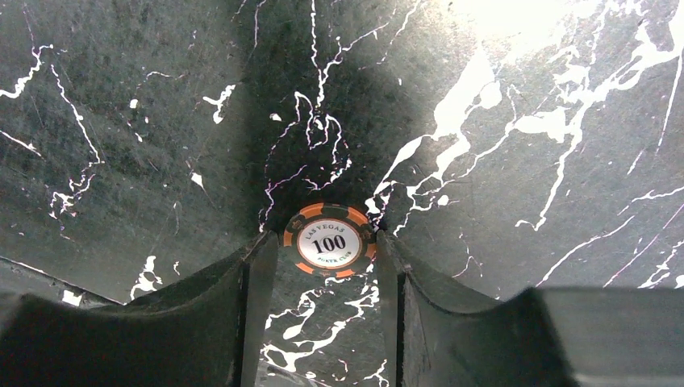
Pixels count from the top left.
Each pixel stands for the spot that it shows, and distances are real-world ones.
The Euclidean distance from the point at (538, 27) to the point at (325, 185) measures 0.087 metres.
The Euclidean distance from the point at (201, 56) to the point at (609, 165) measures 0.150 metres.
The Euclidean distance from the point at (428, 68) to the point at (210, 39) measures 0.070 metres.
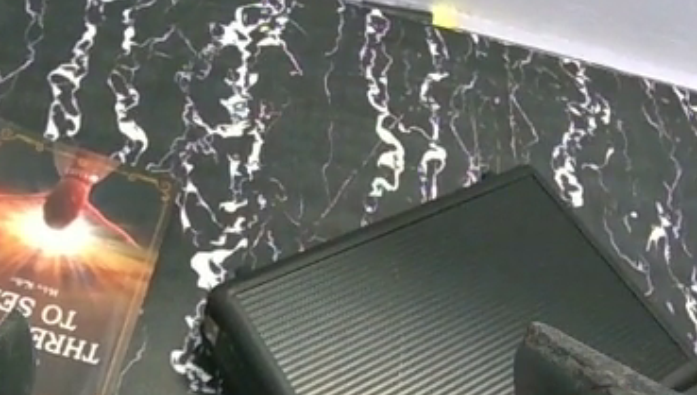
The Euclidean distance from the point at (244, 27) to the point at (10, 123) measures 0.242 metres.
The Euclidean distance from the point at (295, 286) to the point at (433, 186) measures 0.218 metres.
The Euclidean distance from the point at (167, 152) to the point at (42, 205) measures 0.114 metres.
